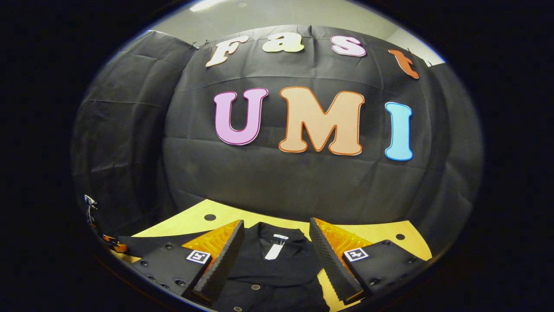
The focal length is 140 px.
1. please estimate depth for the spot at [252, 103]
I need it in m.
0.568 metres
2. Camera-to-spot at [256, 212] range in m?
0.670 metres
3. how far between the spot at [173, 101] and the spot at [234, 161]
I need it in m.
0.724 metres
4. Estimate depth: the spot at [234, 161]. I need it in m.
0.645 metres
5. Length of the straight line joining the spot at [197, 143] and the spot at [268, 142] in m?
0.413 metres
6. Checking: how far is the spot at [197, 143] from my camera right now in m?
0.688 metres
